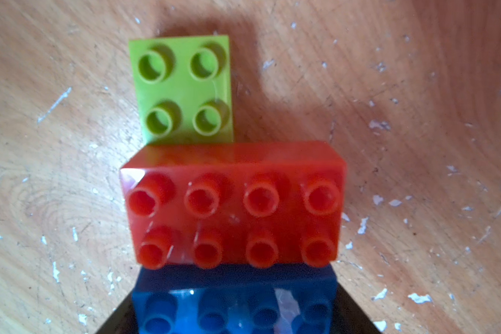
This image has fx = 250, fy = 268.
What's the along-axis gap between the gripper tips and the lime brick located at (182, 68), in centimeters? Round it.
2 centimeters
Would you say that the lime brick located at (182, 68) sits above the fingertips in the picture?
Yes
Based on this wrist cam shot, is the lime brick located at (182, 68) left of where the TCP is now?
Yes
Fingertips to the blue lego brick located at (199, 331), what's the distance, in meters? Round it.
0.02 meters
